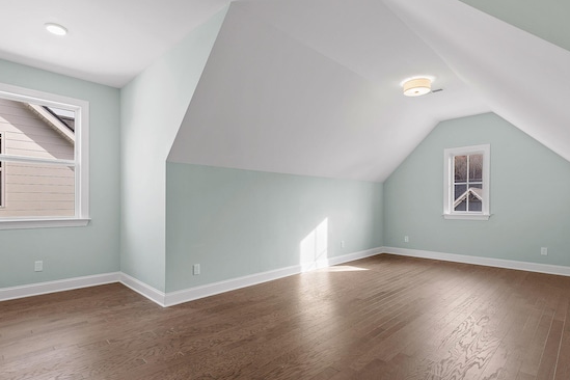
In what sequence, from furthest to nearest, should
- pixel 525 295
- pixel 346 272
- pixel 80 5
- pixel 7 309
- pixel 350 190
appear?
pixel 350 190 → pixel 346 272 → pixel 525 295 → pixel 7 309 → pixel 80 5

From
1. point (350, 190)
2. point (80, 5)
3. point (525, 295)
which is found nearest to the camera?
point (80, 5)

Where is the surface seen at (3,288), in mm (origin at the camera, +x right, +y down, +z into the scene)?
(-3151, 1099, 3372)

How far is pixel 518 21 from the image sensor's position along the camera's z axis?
93cm

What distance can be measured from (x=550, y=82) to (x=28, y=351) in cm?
366

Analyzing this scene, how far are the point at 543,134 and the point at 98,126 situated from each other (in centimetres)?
539

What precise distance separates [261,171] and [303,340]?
2393 millimetres

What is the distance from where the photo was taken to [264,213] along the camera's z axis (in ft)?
14.4

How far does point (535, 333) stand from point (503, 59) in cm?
239

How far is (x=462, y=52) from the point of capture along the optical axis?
89.3 inches

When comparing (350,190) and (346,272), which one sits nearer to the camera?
(346,272)

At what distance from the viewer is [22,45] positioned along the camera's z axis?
121 inches

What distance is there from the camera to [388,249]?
6.82 metres

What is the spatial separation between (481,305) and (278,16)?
3551 mm

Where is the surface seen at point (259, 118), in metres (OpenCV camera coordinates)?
(-0.30, -0.82, 3.60)

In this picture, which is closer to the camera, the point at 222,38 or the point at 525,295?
the point at 222,38

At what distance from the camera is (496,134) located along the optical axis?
549cm

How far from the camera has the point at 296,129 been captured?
13.4 ft

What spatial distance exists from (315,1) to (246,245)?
9.39 ft

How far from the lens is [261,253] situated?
4.31 metres

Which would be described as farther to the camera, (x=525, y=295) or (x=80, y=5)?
(x=525, y=295)

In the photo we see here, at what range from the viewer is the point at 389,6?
95.2 inches

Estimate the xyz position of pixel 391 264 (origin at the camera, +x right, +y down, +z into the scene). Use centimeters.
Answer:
(190, 133, 562)
